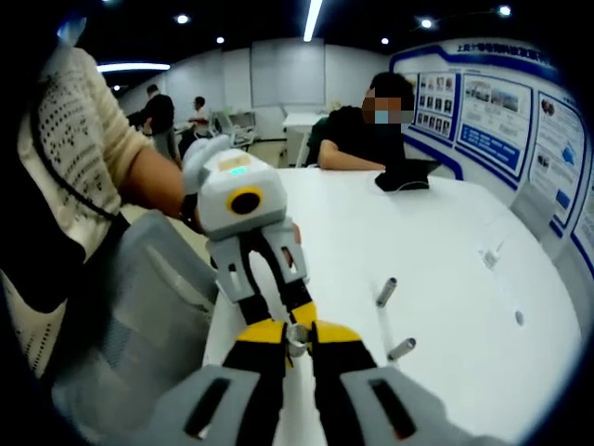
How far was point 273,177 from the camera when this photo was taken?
0.459 ft

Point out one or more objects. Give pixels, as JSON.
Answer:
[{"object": "seated person", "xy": [380, 130]}]

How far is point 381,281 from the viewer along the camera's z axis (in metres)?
0.30

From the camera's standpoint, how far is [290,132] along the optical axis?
2.44 metres

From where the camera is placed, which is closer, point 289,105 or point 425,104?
point 425,104

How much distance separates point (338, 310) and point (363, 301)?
0.141 feet

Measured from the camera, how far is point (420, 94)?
229.8cm

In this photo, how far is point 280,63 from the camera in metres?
3.19

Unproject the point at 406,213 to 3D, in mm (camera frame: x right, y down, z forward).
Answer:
(286, -45, 467)

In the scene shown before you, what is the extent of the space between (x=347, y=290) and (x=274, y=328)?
0.22 meters

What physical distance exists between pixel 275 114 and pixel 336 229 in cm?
448.3

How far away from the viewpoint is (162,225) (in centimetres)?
22.5

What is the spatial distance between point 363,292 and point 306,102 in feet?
15.10

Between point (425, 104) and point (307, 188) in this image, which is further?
point (425, 104)

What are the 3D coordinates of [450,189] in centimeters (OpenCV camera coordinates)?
(62.6, -17.0, 62.2)

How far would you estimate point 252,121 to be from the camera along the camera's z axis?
396.4cm

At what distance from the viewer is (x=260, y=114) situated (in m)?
3.94

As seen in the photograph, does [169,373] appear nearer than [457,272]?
Yes
